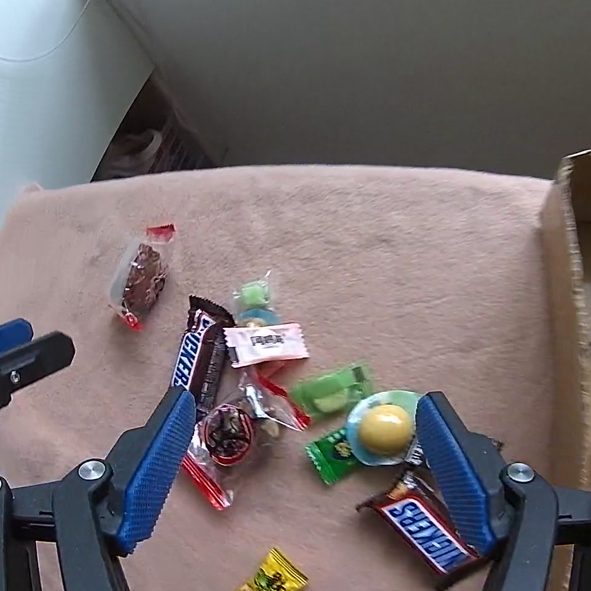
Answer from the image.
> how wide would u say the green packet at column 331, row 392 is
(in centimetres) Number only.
2.4
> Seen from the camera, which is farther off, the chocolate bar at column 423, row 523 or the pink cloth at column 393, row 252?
pink cloth
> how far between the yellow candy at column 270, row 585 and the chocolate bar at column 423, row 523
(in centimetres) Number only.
9.7
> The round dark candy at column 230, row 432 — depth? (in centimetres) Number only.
19.2
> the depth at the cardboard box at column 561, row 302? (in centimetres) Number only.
15.5
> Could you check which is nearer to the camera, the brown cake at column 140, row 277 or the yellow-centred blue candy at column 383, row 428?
yellow-centred blue candy
